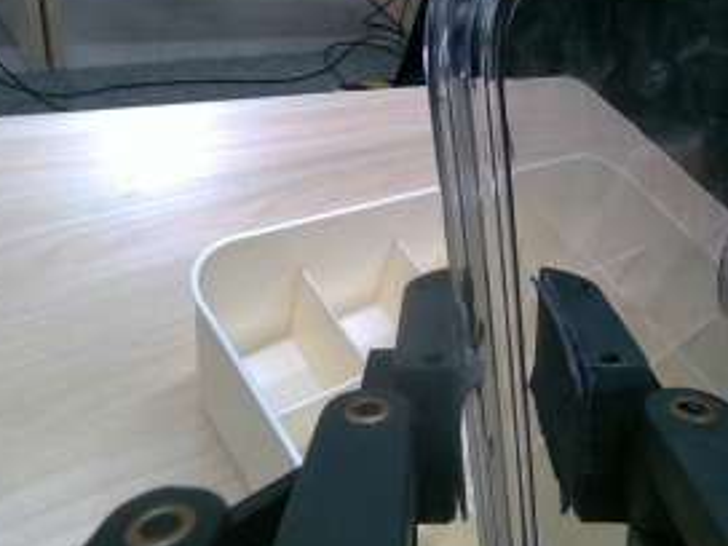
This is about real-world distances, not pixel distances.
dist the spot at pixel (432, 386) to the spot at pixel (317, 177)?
approx. 340 mm
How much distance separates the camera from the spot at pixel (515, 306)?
approx. 89 mm
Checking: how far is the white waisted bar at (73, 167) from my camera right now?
I can't answer that: there isn't a white waisted bar in the photo.
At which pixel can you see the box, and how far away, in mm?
(277, 293), 282 mm
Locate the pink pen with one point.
I don't see any pink pen in this image.
